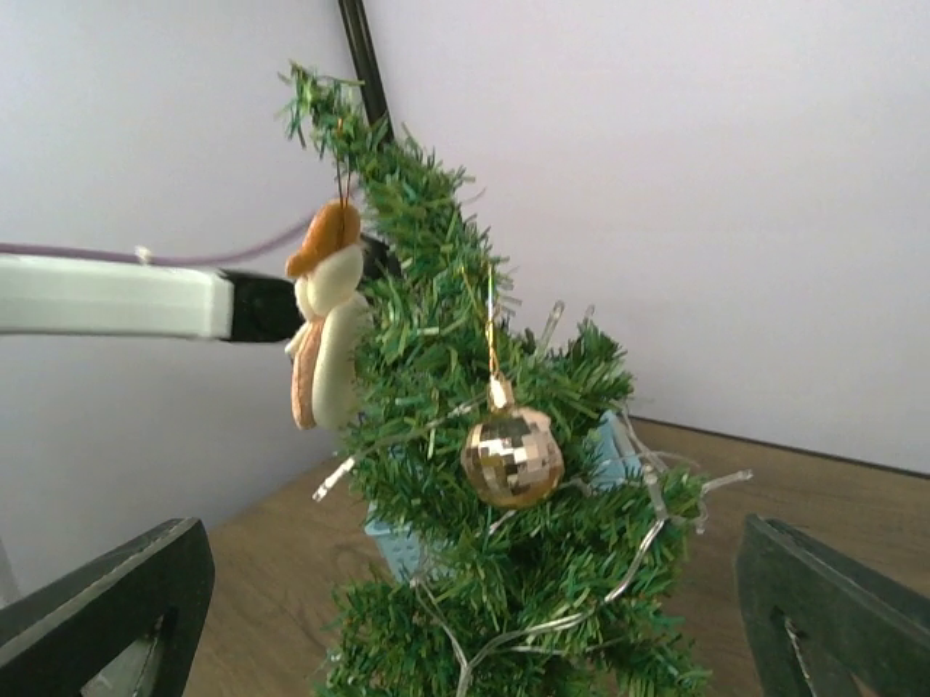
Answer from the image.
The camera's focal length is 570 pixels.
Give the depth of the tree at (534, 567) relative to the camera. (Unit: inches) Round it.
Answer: about 10in
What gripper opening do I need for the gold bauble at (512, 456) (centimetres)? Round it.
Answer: about 3cm
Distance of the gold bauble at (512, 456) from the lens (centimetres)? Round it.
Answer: about 20cm
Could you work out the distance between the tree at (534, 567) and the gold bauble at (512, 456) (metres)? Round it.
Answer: about 0.08m
